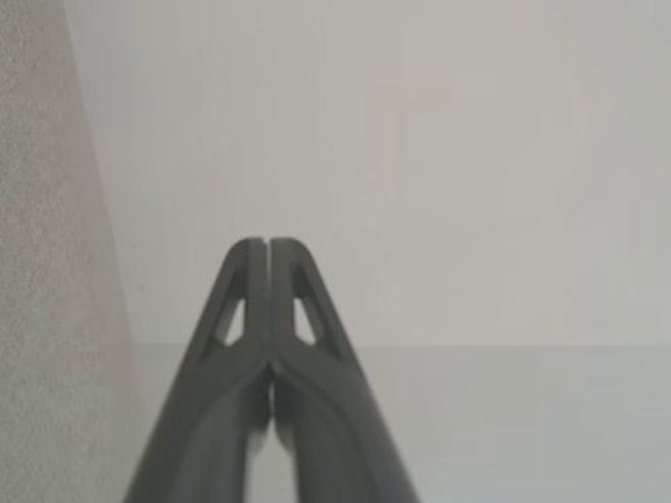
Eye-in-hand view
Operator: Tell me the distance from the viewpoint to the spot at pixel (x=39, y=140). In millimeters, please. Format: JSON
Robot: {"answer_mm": 299}
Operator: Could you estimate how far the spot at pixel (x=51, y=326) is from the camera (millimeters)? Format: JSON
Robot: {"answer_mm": 321}
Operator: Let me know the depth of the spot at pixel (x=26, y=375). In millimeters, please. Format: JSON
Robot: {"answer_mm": 291}
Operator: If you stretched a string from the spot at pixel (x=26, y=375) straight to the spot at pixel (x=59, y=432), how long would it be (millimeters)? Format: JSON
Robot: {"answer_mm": 56}
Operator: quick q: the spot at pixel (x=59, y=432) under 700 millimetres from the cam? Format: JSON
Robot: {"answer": true}
